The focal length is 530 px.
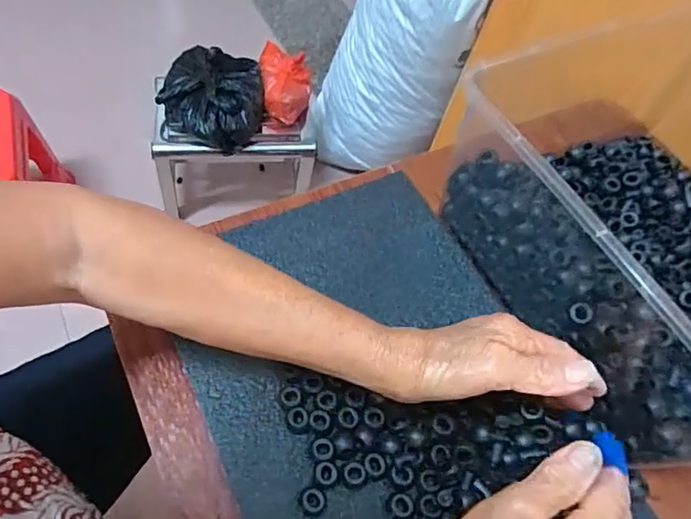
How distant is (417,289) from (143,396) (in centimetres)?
23.1

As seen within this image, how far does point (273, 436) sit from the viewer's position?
14.13 inches

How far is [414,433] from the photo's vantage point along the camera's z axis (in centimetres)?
35.2

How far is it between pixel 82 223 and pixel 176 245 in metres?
0.05

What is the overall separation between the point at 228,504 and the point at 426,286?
0.23 metres

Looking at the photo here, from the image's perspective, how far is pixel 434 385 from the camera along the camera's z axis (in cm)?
31.4

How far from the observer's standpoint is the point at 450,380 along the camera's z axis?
31.0 centimetres

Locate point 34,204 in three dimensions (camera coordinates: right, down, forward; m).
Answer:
(-0.166, -0.030, 0.266)

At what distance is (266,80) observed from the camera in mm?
983

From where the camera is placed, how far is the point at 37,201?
26.8cm

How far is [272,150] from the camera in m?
0.97

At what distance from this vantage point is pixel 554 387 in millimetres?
314

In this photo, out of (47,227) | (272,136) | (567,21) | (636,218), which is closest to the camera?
(47,227)

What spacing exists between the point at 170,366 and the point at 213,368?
3.4 cm

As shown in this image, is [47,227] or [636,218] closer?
[47,227]

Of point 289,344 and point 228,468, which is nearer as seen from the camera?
point 289,344

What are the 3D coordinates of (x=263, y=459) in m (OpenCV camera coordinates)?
(-0.057, 0.136, 0.352)

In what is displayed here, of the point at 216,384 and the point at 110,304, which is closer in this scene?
the point at 110,304

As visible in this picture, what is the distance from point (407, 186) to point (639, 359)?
0.23m

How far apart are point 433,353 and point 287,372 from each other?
0.373 ft

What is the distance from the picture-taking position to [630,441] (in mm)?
384

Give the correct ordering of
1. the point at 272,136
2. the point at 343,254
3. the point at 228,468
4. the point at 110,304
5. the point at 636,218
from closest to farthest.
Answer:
the point at 110,304
the point at 228,468
the point at 343,254
the point at 636,218
the point at 272,136

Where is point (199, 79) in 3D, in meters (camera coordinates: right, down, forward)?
(-0.262, -0.317, 0.920)
